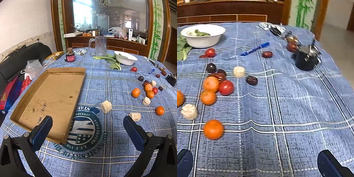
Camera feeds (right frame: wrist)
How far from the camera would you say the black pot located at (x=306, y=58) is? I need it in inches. approx. 13.4 inches
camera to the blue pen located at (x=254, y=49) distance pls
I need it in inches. approx. 17.6 inches
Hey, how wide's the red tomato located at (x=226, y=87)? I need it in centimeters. approx. 3.3 centimeters
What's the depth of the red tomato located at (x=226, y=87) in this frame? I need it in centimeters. approx. 29.9 centimeters
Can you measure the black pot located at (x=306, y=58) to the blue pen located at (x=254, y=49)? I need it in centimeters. approx. 17.6 centimeters
